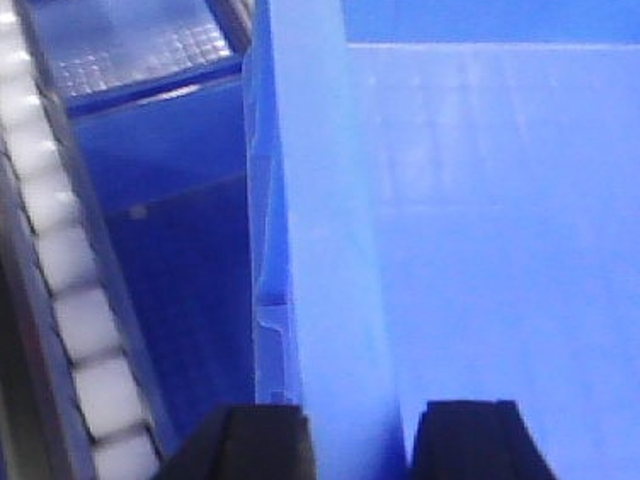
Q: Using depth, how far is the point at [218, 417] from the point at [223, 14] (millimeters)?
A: 421 millimeters
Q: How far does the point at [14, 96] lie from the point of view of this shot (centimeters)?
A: 45.1 centimeters
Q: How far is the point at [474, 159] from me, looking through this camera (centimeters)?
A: 34.6 centimeters
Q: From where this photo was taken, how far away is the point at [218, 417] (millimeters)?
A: 106 millimeters
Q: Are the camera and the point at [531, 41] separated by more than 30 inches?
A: no
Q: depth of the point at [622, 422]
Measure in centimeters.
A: 31.8 centimeters
